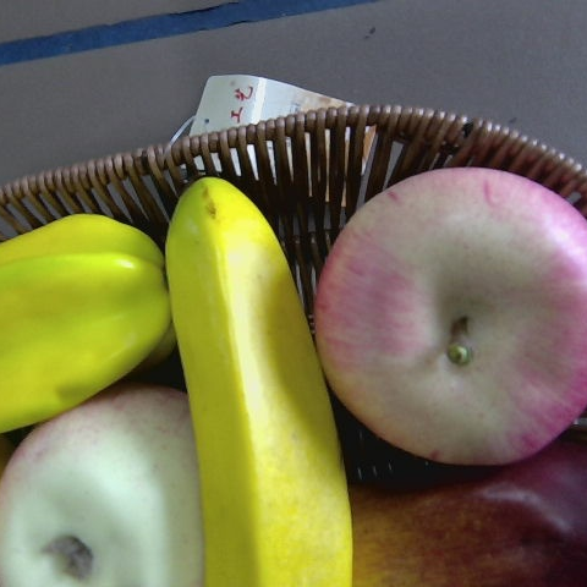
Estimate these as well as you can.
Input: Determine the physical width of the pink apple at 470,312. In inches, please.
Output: It measures about 3.0 in.
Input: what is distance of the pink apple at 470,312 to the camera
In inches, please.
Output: Roughly 5.4 in.
